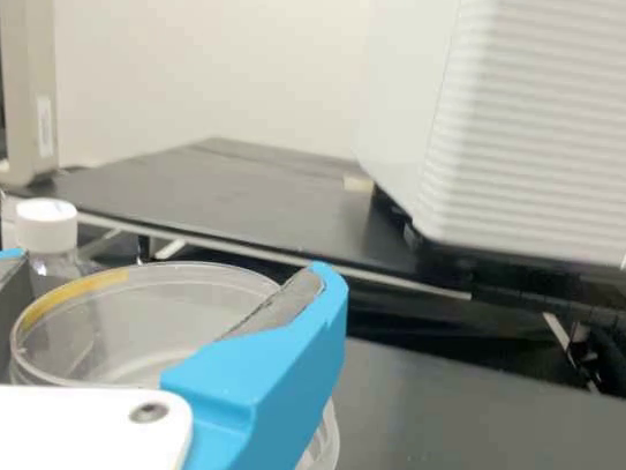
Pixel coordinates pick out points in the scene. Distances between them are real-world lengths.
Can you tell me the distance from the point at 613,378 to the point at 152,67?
99.1 cm

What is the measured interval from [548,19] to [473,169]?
0.087 m

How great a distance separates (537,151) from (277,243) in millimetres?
201

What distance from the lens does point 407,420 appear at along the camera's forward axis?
0.218m

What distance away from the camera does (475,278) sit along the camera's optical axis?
0.395 meters

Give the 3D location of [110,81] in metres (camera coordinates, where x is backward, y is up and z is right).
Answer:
(-1.136, 0.335, -0.443)

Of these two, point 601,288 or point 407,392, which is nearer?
point 407,392

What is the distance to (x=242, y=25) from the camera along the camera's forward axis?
1.042 m

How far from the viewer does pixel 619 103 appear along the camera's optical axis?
28.7cm

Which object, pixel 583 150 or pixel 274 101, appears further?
pixel 274 101

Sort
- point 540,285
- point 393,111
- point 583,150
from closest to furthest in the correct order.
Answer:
1. point 583,150
2. point 540,285
3. point 393,111

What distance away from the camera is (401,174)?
0.402 meters

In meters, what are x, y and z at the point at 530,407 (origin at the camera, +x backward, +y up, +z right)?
(-0.240, -0.079, 0.100)

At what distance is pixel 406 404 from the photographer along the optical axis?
0.228 metres

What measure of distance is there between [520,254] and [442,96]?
108 millimetres

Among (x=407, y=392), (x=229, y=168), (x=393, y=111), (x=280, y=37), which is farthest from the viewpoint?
(x=280, y=37)

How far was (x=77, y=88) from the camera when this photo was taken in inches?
45.94

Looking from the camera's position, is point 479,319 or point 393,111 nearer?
point 393,111

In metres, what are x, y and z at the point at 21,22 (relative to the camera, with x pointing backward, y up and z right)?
(-0.372, 0.152, -0.209)

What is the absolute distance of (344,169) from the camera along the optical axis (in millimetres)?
830

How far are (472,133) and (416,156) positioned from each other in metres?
0.068

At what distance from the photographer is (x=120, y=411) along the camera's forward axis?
0.215ft

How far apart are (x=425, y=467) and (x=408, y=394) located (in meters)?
0.045
